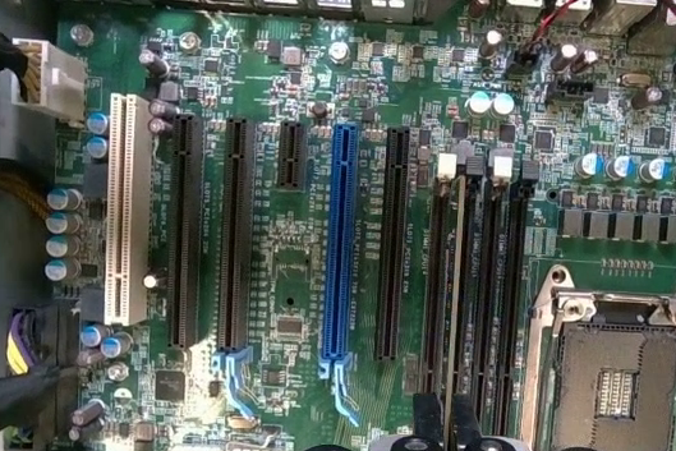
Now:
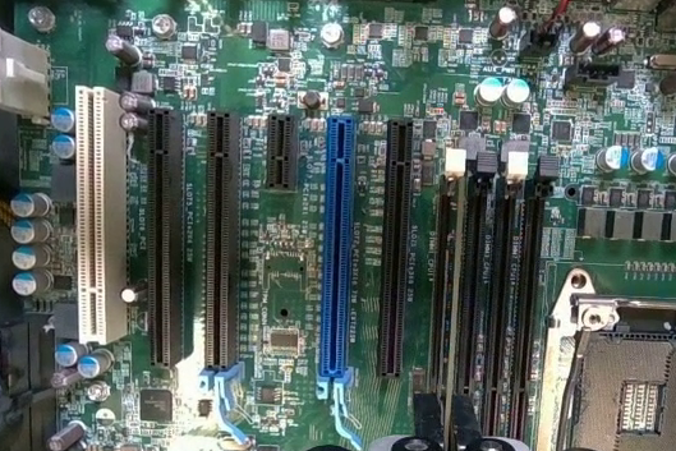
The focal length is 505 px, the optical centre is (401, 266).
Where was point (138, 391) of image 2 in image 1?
[154, 372]
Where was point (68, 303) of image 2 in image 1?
[94, 289]
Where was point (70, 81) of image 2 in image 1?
[104, 89]
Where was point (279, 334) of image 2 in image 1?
[285, 321]
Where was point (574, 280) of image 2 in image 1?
[555, 275]
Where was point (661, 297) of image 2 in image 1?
[634, 291]
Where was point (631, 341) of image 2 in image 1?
[607, 332]
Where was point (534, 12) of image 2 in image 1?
[519, 35]
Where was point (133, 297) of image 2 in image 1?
[154, 282]
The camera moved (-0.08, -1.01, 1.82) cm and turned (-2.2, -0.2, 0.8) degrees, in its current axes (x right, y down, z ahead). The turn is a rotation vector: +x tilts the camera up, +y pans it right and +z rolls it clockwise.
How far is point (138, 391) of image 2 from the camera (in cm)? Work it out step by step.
Match in image 1: (154, 372)
Lens distortion: small
Without the rotation = (154, 372) rotated by (2.2, 0.2, -0.8) degrees = (159, 355)
Shift in y = 355 - 391 = -36 px
Pixels from centre = 355 - 266 = 89 px
Depth = (focal length * move down - pixels from centre * move ahead) / shift = (505 * (-1.01) - 89 * 1.82) / (-36) = (-510.05 - 161.98) / (-36) = -672.03 / (-36) = 18.7 cm
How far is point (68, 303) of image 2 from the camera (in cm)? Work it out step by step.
Match in image 1: (94, 289)
Lens distortion: small
Without the rotation = (94, 289) rotated by (2.2, 0.2, -0.8) degrees = (97, 274)
Shift in x = 97 - 68 = 29 px
Pixels from centre = 97 - 401 = -304 px
Depth = (focal length * move right - pixels from centre * move ahead) / shift = (505 * (-0.08) - (-304) * 1.82) / 29 = (-40.4 - (-553.28)) / 29 = 512.88 / 29 = 17.7 cm
